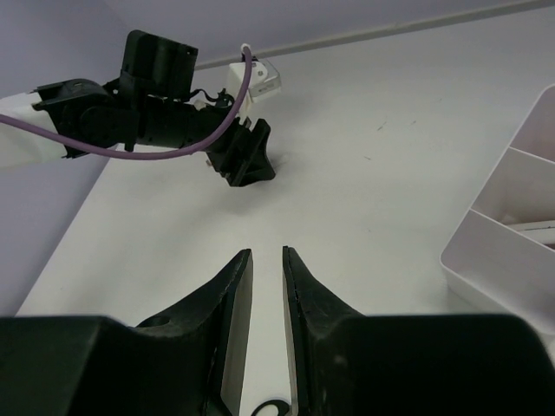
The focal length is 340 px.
Which one is closer up, the tray at (512, 199) or the spot at pixel (199, 241)? the tray at (512, 199)
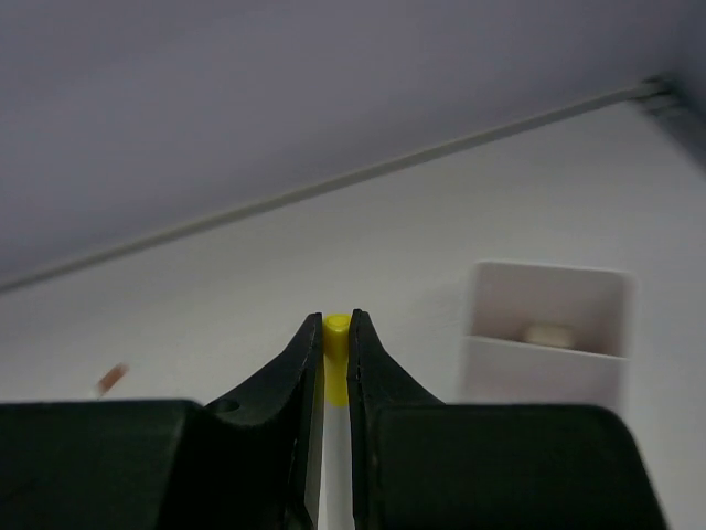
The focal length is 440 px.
Which one is closer up, the spot at pixel (164, 221) or the whitish eraser block at (545, 334)? the whitish eraser block at (545, 334)
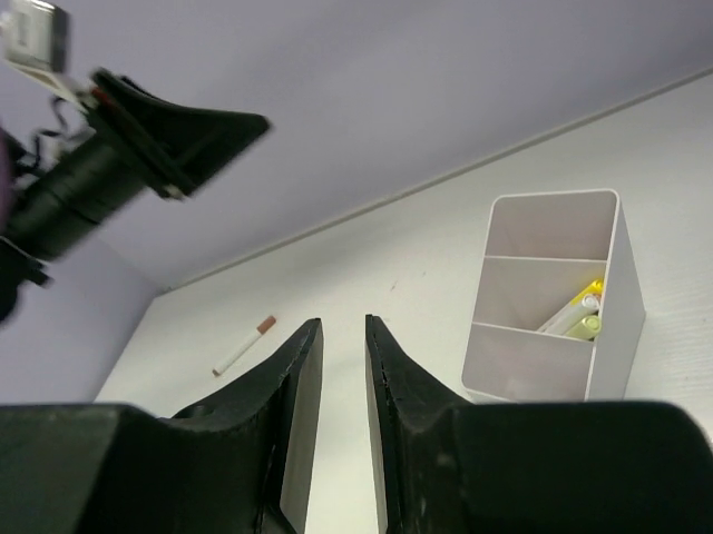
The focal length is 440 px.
Which one is closer up, the dark red cap at (266, 325) or the spot at pixel (117, 278)? the dark red cap at (266, 325)
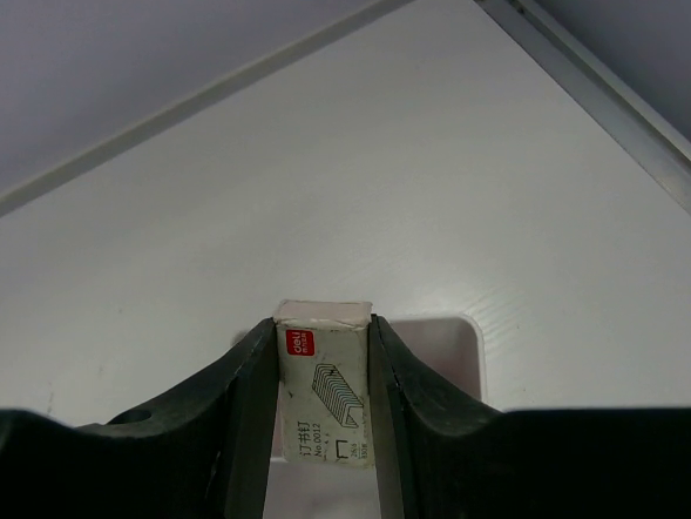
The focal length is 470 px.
Which one is closer up, the white divided tray at (456, 349) or the small whitish block at (322, 384)? the small whitish block
